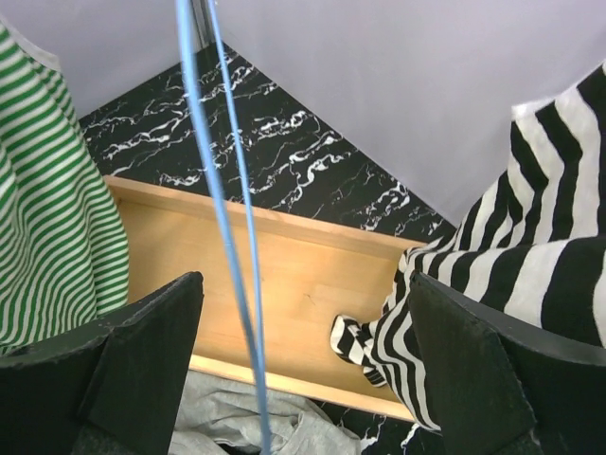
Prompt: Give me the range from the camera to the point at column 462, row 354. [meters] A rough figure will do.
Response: Depth: 0.10 m.

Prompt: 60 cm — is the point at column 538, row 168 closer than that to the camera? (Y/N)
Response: Y

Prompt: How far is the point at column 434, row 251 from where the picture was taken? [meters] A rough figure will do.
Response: Roughly 0.30 m from the viewpoint.

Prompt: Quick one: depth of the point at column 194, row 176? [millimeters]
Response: Maybe 632 mm.

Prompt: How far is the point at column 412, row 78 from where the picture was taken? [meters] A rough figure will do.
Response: Its depth is about 0.49 m.

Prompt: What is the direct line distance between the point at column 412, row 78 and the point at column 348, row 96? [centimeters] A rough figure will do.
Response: My estimate is 14 cm.

